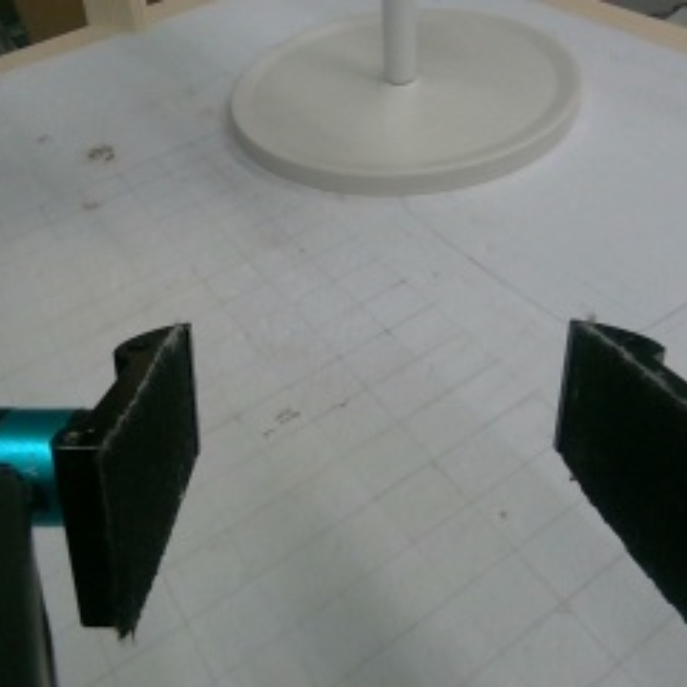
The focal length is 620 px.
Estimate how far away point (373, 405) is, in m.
0.23
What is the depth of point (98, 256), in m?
0.31
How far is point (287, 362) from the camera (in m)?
0.25
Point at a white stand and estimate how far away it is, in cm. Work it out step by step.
Pixel: (422, 115)
Endpoints: (233, 97), (576, 97)
Size in pixels = 576 − 233 = 343 px
True size ≈ 20.0 cm
Distance from the camera = focal length × true size / size in pixels = 620 × 20.0 / 343 = 36.2 cm
